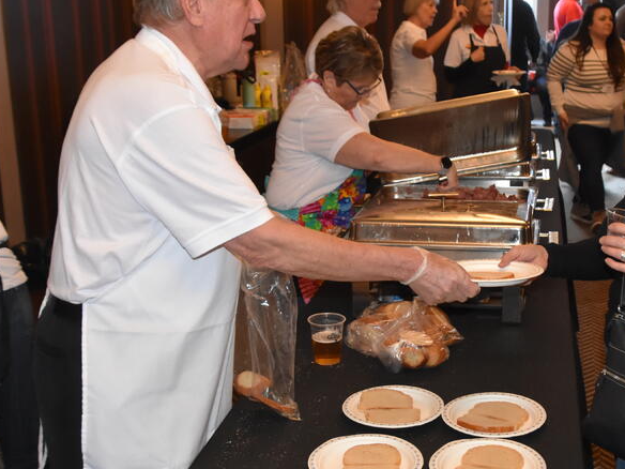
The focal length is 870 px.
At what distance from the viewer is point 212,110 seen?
5.05 ft

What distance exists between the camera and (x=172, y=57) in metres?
1.52

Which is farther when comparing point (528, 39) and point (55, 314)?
point (528, 39)

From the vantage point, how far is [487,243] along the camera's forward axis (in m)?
2.06

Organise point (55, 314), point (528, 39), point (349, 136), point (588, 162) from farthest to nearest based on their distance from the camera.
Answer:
point (528, 39)
point (588, 162)
point (349, 136)
point (55, 314)

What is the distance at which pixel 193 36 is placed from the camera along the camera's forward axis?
5.05 ft

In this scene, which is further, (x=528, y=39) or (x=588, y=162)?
(x=528, y=39)

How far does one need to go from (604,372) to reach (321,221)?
140 centimetres

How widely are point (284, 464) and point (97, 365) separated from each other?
0.37m

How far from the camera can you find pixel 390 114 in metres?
3.03

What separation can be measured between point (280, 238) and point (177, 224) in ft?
0.55

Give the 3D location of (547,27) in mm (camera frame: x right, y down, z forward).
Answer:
(3441, -3038, 12612)

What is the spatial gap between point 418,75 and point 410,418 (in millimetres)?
3691

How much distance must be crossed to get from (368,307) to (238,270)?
0.45 metres

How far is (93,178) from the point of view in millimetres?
1469

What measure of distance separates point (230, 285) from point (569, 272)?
0.77 metres

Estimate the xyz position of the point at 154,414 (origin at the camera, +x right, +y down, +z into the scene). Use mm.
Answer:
(-271, 312, 1536)

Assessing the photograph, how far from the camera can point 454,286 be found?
1.64 metres

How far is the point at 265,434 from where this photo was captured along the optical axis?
59.8 inches

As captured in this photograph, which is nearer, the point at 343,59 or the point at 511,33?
the point at 343,59

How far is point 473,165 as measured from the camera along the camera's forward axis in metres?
2.98

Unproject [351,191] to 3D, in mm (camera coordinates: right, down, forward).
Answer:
(129, -142, 2874)

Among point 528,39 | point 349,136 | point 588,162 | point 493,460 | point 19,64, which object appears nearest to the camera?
point 493,460
